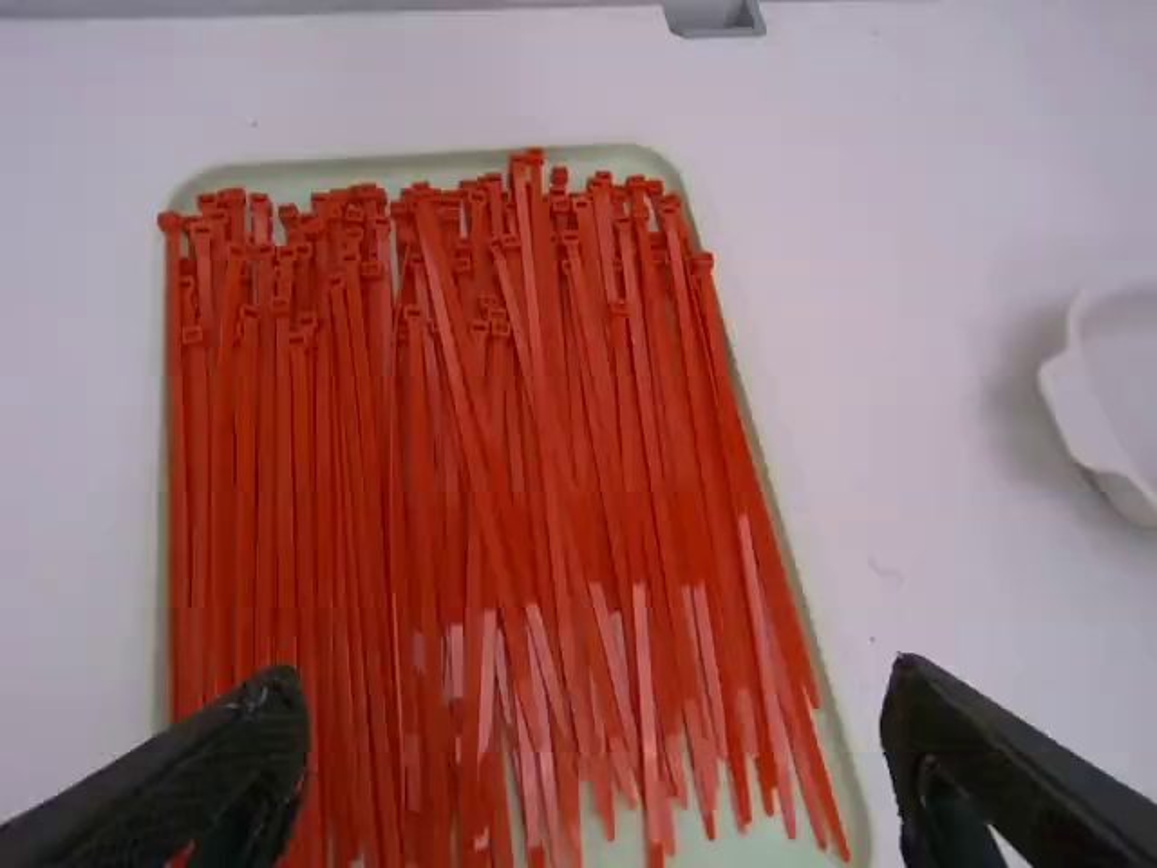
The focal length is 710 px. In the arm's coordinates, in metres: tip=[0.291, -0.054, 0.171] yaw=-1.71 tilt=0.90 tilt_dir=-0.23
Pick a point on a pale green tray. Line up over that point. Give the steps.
Pale green tray: at (648, 163)
Spot straight below the gripper: (540, 748)
Gap right in the image ~ 0.052 m
Gap up in the image ~ 0.298 m
Image right, in the arm's axes = (cos(yaw), sin(yaw)) = (cos(-1.71), sin(-1.71)) = (-0.139, -0.990)
Image up, in the arm's axes = (-sin(yaw), cos(yaw)) = (0.990, -0.139)
Move = gap right * image right + gap up * image up = 0.052 * (-0.139, -0.990) + 0.298 * (0.990, -0.139) = (0.288, -0.093) m
Target = tip + move = (0.291, -0.054) + (0.288, -0.093) = (0.579, -0.147) m
Distance to move = sqrt(0.288**2 + (-0.093)**2) = 0.303 m
Lined up to begin with (within 0.02 m)? 0.303 >= 0.02, so no
